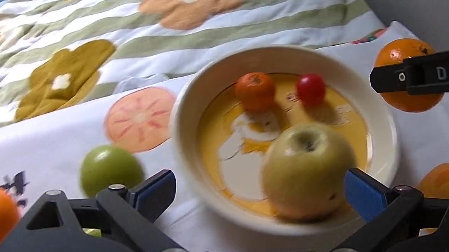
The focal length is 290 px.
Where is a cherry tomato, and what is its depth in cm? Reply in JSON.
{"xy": [311, 88], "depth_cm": 27.8}
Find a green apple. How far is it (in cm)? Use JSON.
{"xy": [109, 170], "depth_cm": 19.1}
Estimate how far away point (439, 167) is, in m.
0.255
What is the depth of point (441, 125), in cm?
28.8
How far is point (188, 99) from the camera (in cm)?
25.7
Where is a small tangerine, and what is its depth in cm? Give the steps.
Location: (255, 90)
Opposite edges: (235, 91), (274, 91)
Size in pixels = 274 - 235 = 39 px
Real size ≈ 3.7 cm
Depth = focal length × real size / size in pixels = 290 × 3.7 / 39 = 27.5 cm
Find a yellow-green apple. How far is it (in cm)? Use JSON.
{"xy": [307, 172], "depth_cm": 18.1}
